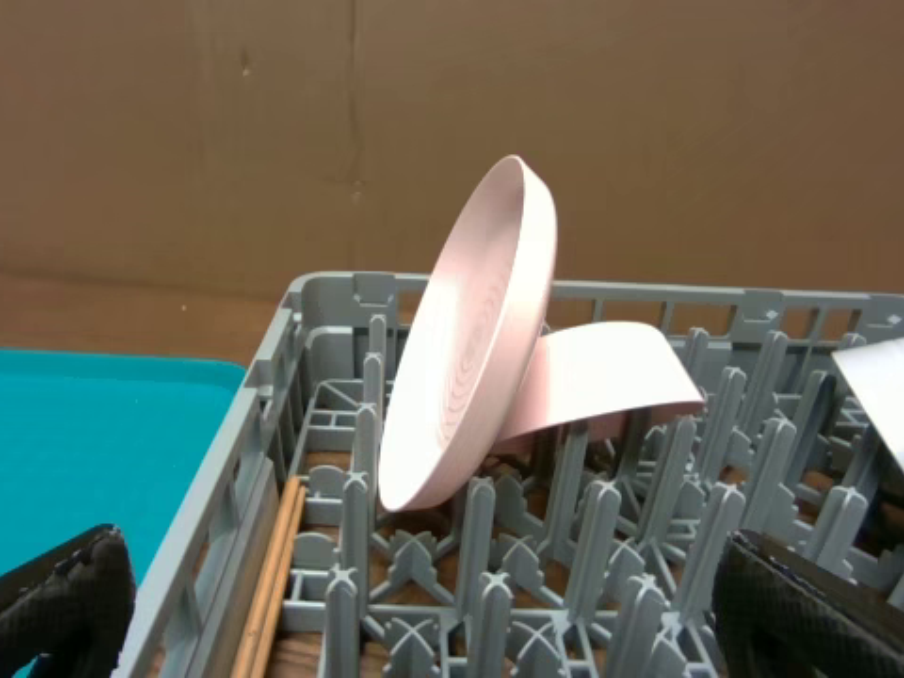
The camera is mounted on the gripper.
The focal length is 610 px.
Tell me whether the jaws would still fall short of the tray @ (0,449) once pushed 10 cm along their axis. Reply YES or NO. YES
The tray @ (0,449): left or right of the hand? left
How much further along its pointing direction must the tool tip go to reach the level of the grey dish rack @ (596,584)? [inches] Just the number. 5.0
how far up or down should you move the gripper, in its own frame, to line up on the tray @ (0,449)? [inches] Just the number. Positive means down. 6.3
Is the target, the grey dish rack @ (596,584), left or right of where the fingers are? right
